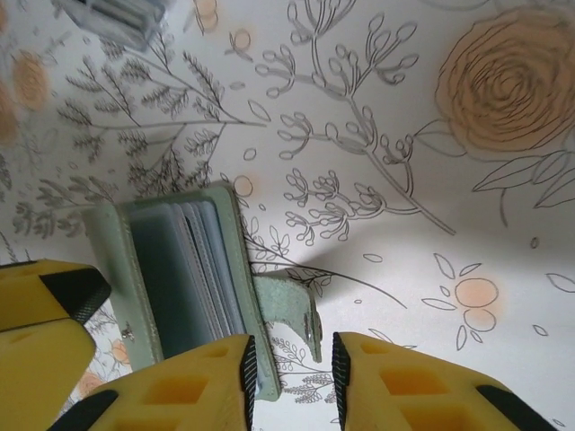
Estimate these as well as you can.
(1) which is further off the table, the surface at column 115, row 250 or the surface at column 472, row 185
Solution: The surface at column 115, row 250.
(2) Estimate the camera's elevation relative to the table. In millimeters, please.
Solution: About 121 mm.
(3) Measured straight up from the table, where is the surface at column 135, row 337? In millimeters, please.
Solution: About 28 mm.
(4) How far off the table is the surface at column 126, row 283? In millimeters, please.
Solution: About 29 mm.
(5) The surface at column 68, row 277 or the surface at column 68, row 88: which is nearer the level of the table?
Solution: The surface at column 68, row 88.
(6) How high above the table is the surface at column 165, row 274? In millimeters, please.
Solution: About 15 mm.
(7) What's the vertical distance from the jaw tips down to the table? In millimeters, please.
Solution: About 48 mm.
